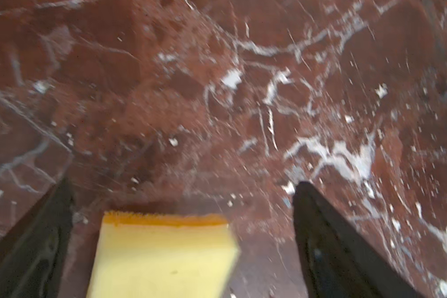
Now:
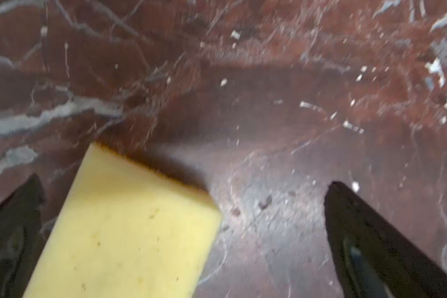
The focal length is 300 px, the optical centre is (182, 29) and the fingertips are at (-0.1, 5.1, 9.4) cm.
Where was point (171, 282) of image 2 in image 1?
out of view
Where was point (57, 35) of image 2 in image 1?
[8, 195]
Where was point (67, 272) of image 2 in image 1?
out of view
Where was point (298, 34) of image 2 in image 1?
[181, 175]
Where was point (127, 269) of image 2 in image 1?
out of view
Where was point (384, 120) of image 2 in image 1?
[253, 237]
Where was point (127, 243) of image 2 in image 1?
out of view
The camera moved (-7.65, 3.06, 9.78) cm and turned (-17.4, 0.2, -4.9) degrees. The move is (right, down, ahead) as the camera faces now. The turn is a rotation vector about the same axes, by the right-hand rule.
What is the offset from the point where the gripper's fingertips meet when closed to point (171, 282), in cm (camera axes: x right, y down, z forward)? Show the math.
In image 1: out of view, so can't triangulate
Depth ≈ 13.9 cm
Right of the camera ≈ -0.5 cm
Down from the camera ≈ 11.0 cm
From the fingertips = (right, down, depth) - fingertips = (-0.5, 11.0, 13.9) - (-0.1, 5.1, 9.4) = (-0.4, 5.9, 4.5) cm
Would the fingertips close on that exact spot? no
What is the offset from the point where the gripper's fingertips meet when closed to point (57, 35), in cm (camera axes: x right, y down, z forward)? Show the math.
In image 1: (8, 195)
Lens distortion: small, but non-square pixels can throw off triangulation
Depth ≈ 15.4 cm
Right of the camera = (x - centre x) × depth / focal length = (57 - 182) × 15.4 / 300 = -6.4 cm
Down from the camera = (y - centre y) × depth / focal length = (35 - 29) × 15.4 / 300 = 0.3 cm
From the fingertips = (right, down, depth) - fingertips = (-6.4, 0.3, 15.4) - (-0.1, 5.1, 9.4) = (-6.3, -4.8, 6.0) cm
Would the fingertips close on that exact spot? no
